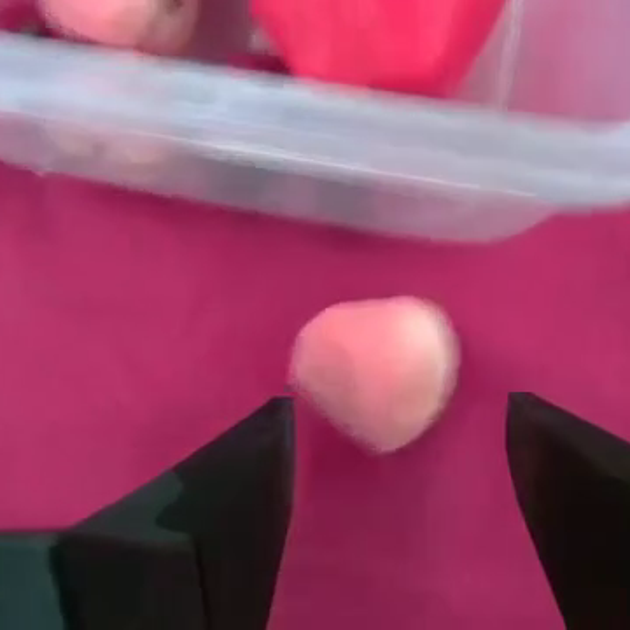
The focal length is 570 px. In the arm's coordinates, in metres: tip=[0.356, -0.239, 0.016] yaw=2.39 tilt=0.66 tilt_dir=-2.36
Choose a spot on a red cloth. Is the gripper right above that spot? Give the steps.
Red cloth: pixel (37, 322)
Going straight down, the gripper lands at: (393, 423)
Offset right in the image ≈ -0.084 m
Offset up in the image ≈ 0.025 m
Image right, in the arm's axes = (cos(yaw), sin(yaw)) = (cos(2.39), sin(2.39)) = (-0.731, 0.683)
Image up, in the arm's axes = (-sin(yaw), cos(yaw)) = (-0.683, -0.731)
Move = offset right × image right + offset up × image up = -0.084 × (-0.731, 0.683) + 0.025 × (-0.683, -0.731) = (0.044, -0.076) m
New position = tip + move = (0.356, -0.239) + (0.044, -0.076) = (0.400, -0.315) m
Distance to move = √(0.044² + (-0.076)²) = 0.088 m
Lined up (within 0.02 m)? 0.088 ≥ 0.02, so no
